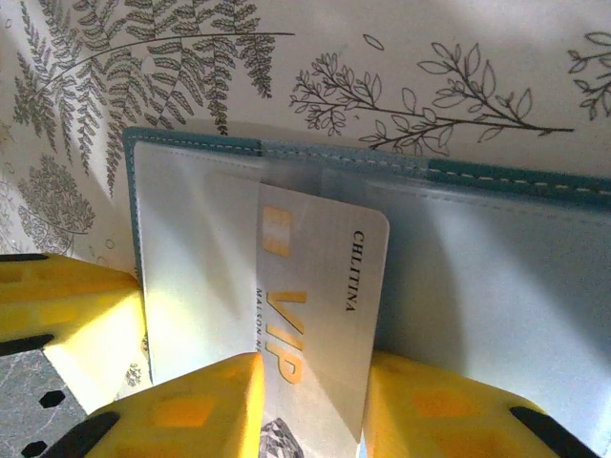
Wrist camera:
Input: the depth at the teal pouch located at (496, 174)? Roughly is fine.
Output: 71 millimetres
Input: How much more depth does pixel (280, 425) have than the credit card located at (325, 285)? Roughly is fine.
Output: 21 millimetres
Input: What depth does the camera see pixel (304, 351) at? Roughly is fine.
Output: 89 millimetres
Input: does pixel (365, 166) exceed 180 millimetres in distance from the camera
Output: nope
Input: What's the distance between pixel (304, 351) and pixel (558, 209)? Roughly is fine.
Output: 61 millimetres
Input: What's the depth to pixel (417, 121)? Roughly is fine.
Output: 78 millimetres
